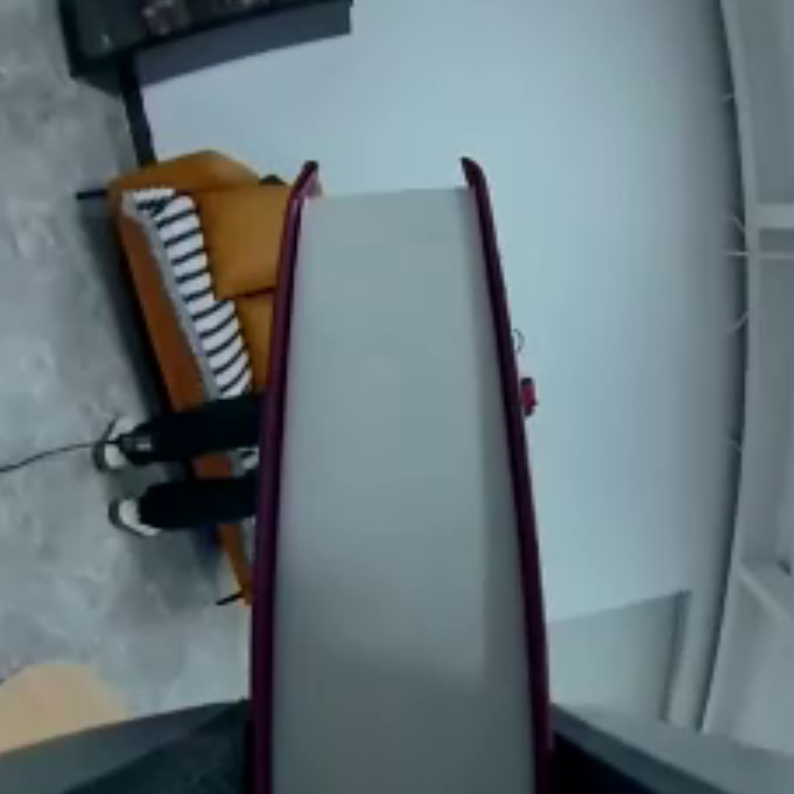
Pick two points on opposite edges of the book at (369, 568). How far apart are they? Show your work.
Physical size: about 4.9 cm
Edge pixels: (253, 568), (536, 568)
Size in pixels = 536 - 253 = 283 px
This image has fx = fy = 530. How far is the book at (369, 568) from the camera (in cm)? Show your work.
Distance from the camera = focal length * physical size / size in pixels = 530 * 4.9 / 283 = 9.2 cm
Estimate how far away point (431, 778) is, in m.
0.078
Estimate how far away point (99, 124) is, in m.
1.542
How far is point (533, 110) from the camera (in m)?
1.919
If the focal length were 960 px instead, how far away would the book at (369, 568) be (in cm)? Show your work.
Distance from the camera = focal length * physical size / size in pixels = 960 * 4.9 / 283 = 16.6 cm
